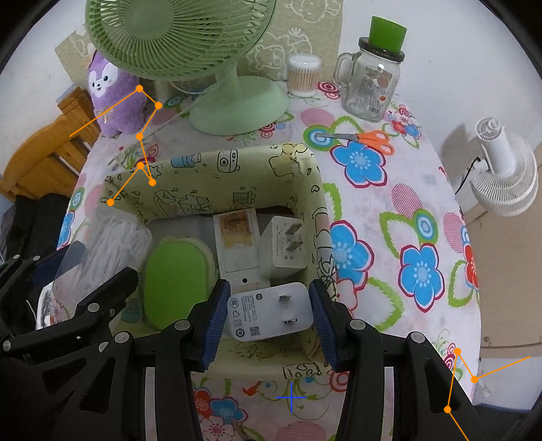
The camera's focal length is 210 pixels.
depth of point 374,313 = 18.8cm
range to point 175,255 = 18.9cm
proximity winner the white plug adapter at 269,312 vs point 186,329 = point 186,329
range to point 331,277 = 11.0cm
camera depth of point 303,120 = 29.1cm
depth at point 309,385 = 16.5cm
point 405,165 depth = 25.5cm
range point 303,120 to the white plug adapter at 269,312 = 28.9cm
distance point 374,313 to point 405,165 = 21.9cm
